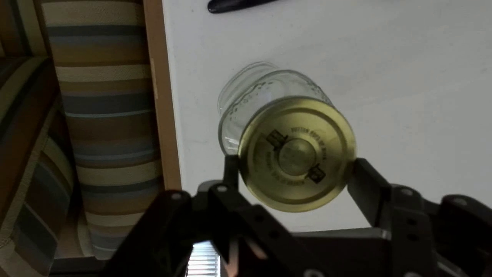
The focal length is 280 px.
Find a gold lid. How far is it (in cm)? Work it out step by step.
Position in the image: (298, 139)
Endpoints: (276, 209), (315, 99)
Span in the image = sqrt((315 - 276)^2 + (209 - 99)^2) = 117 px
Physical span ≈ 6.5 cm
Depth = focal length * physical span / span in the image = 280 * 6.5 / 117 = 15.6 cm
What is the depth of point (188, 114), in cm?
31.9
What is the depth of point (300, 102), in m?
0.151
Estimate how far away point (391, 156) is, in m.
0.363
